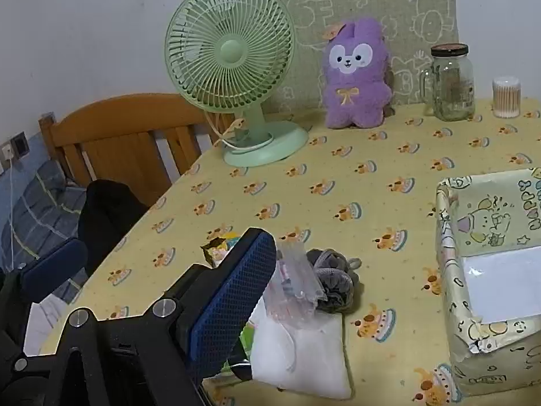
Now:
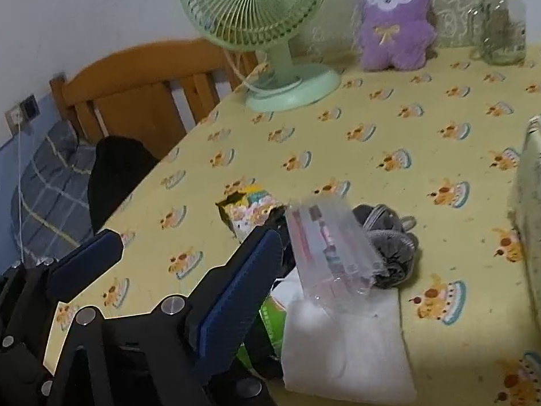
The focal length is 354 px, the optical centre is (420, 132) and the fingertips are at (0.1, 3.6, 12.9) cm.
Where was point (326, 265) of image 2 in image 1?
[282, 293]
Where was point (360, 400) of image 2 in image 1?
[308, 393]
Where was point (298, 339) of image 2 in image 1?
[263, 347]
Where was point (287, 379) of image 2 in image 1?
[255, 377]
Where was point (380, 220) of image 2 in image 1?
[327, 260]
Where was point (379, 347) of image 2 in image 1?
[324, 355]
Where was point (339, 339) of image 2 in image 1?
[293, 348]
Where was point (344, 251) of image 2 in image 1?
[296, 283]
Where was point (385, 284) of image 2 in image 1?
[330, 309]
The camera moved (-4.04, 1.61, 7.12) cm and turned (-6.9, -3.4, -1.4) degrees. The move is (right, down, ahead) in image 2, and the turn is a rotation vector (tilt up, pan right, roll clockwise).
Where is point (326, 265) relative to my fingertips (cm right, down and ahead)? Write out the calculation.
Match in image 1: (282, 293)
Lens distortion: too large to triangulate
Estimated depth: about 18.4 cm
Right of the camera: about -5.3 cm
Down from the camera: about 7.5 cm
Offset = (right, down, depth) - fingertips = (-5.3, 7.5, 18.4) - (0.1, 3.6, 12.9) = (-5.4, 3.9, 5.5) cm
Would the fingertips close on that exact spot? no
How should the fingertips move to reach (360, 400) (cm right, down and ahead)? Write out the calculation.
Match in image 1: (308, 393)
Lens distortion: too large to triangulate
Estimated depth: about 14.6 cm
Right of the camera: about -3.2 cm
Down from the camera: about 14.3 cm
Offset = (right, down, depth) - fingertips = (-3.2, 14.3, 14.6) - (0.1, 3.6, 12.9) = (-3.3, 10.7, 1.7) cm
Would the fingertips close on that exact spot? no
